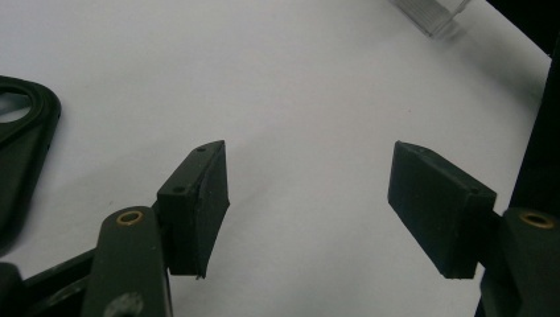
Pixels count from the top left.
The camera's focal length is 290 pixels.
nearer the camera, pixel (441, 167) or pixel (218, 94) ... Pixel (441, 167)
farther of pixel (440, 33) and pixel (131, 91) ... Pixel (440, 33)
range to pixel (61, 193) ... 12.6 cm
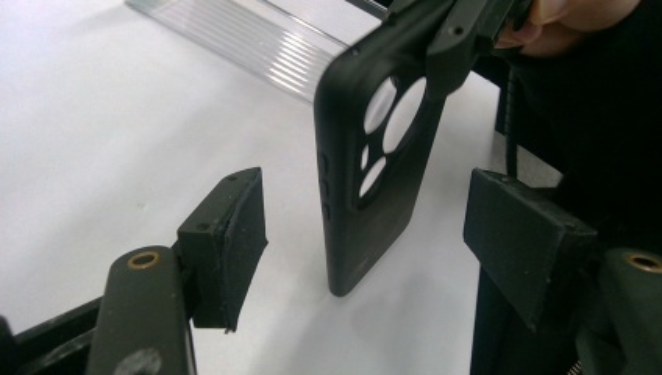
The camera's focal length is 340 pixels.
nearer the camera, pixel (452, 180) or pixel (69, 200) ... Pixel (69, 200)
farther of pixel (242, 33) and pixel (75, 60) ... Pixel (242, 33)
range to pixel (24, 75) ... 24.2 cm
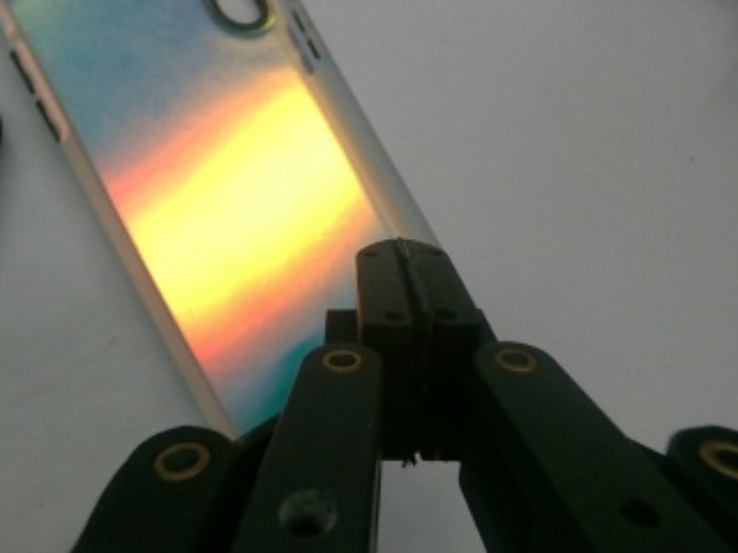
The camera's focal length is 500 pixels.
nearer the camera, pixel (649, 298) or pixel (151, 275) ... Pixel (151, 275)
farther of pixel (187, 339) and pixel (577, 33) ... Pixel (577, 33)
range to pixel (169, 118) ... 12.7 cm
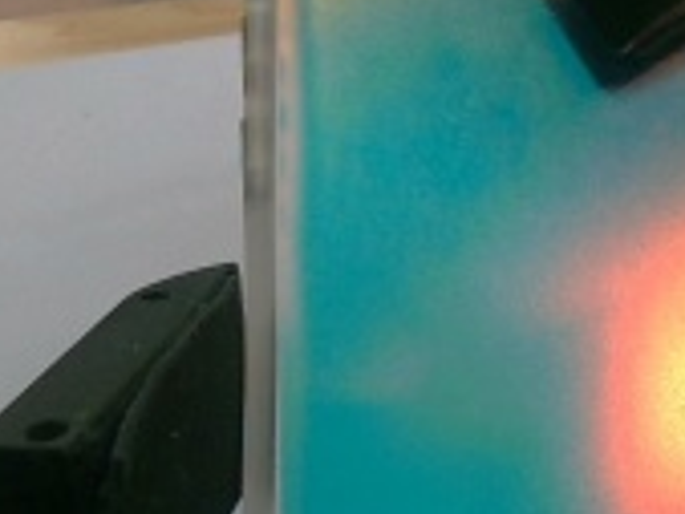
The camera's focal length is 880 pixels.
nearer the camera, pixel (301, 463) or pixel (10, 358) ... Pixel (301, 463)
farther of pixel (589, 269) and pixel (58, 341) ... Pixel (58, 341)
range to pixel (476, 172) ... 9.1 cm
